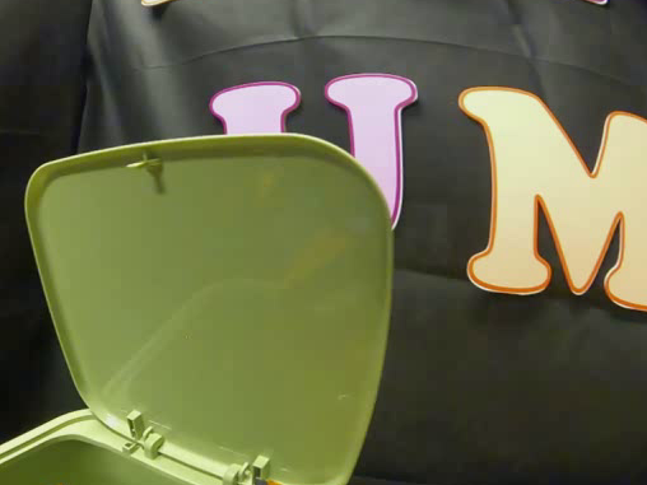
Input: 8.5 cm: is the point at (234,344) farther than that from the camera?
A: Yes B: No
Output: A
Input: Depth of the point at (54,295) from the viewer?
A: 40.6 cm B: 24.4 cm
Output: B
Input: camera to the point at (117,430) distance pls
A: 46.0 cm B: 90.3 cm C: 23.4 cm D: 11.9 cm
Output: C
